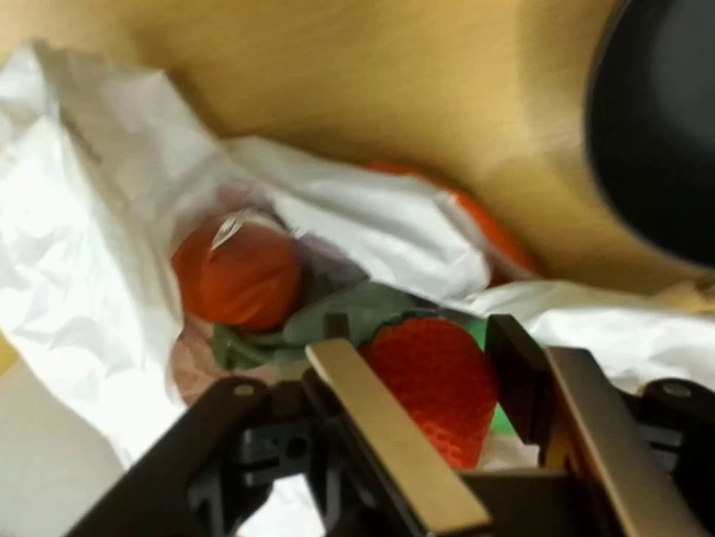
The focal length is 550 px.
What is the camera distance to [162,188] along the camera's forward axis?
0.311 metres

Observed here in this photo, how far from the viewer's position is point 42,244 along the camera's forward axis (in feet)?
0.799

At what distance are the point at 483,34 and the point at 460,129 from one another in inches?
1.96

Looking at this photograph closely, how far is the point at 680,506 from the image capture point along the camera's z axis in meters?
0.079

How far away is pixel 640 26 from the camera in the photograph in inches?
9.63

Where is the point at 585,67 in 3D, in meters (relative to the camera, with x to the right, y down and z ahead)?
(0.110, -0.097, 0.273)

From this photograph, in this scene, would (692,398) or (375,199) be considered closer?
(692,398)

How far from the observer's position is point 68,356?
10.05 inches

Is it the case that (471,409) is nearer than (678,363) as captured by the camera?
Yes

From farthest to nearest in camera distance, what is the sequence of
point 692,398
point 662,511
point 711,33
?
point 711,33 → point 692,398 → point 662,511

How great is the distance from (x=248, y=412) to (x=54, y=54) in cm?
20.3

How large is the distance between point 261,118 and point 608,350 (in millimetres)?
221

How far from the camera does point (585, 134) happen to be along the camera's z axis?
0.819 ft

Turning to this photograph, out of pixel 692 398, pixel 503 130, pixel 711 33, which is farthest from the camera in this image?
pixel 503 130

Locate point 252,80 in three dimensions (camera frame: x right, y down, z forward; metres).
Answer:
(-0.059, -0.104, 0.302)

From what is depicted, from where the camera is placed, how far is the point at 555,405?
0.124 m

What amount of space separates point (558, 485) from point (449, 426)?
0.038 meters

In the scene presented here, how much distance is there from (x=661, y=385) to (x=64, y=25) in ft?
1.081

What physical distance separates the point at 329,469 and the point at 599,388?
58 mm

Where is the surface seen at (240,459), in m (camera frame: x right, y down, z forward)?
(-0.023, 0.038, 0.107)

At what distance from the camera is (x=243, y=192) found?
12.63 inches

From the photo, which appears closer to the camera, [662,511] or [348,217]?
[662,511]

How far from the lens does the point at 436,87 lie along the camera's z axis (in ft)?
0.951
